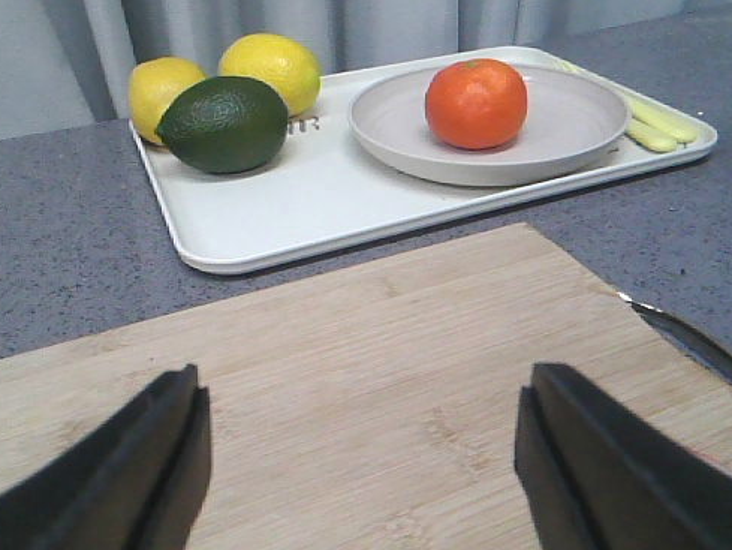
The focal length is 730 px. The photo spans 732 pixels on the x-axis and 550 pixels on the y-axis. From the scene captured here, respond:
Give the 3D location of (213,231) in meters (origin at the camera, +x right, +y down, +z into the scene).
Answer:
(-0.093, -0.026, 0.444)

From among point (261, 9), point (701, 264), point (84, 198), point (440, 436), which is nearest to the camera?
point (440, 436)

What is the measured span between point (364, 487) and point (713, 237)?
0.883 feet

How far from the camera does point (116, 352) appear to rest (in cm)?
33.0

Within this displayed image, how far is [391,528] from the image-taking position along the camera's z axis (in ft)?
0.824

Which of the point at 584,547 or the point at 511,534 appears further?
the point at 511,534

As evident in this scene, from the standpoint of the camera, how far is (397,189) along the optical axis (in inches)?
19.02

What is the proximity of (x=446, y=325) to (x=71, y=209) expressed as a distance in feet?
0.913

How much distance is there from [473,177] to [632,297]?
0.136 metres

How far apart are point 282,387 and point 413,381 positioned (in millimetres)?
55

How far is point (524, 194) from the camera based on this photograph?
454mm

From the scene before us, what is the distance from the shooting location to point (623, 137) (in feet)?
1.757

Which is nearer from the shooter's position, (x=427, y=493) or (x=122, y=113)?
(x=427, y=493)

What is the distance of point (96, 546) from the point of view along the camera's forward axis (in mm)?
79

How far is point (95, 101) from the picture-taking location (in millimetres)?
614

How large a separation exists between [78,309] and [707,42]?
646mm

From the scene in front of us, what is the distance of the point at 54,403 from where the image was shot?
0.997ft

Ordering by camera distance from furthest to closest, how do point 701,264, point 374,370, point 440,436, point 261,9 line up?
point 261,9 > point 701,264 > point 374,370 > point 440,436

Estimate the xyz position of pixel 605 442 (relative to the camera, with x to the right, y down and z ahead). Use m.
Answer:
(0.029, 0.020, 0.089)

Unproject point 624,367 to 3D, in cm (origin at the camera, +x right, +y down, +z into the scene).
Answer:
(10.8, 3.9, 31.0)

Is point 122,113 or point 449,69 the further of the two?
point 122,113

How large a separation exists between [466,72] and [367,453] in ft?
0.990

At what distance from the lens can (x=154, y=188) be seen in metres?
0.468
